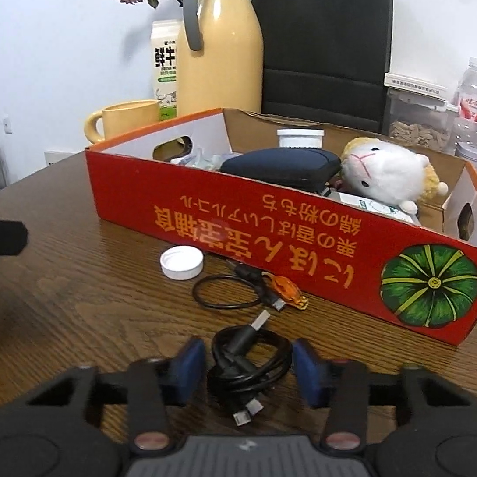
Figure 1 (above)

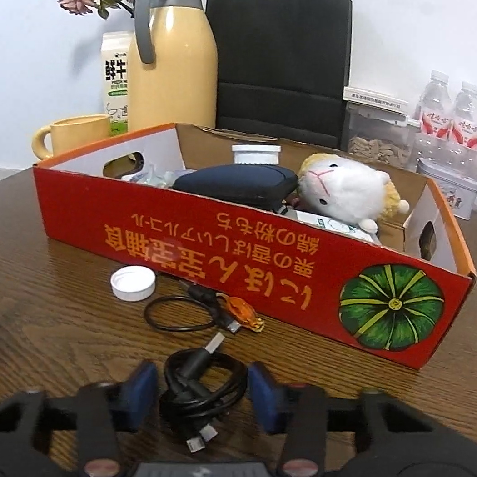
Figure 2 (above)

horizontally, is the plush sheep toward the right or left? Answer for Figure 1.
right

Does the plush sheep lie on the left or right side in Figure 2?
right

